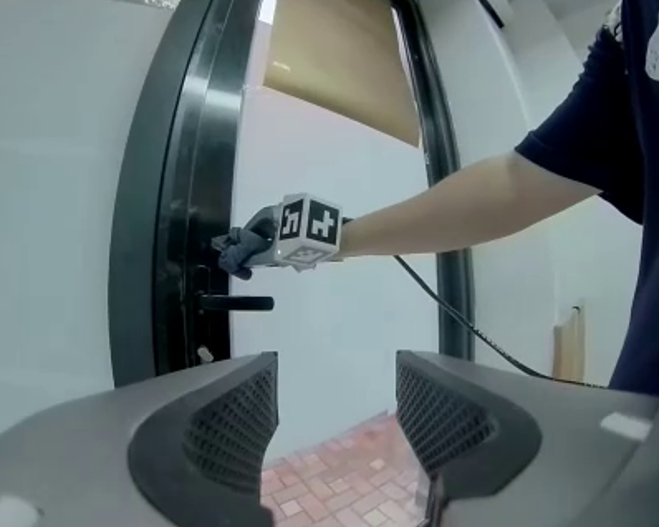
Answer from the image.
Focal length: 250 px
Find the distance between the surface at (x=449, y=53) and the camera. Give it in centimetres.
80.6 centimetres from the camera.
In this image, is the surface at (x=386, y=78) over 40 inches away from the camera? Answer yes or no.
no
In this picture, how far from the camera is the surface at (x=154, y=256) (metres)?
0.325 metres.
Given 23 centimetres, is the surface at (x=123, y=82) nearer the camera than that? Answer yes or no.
no
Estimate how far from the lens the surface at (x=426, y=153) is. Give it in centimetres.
Around 82.0 centimetres.
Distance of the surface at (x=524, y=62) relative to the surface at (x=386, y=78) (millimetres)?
1055 millimetres
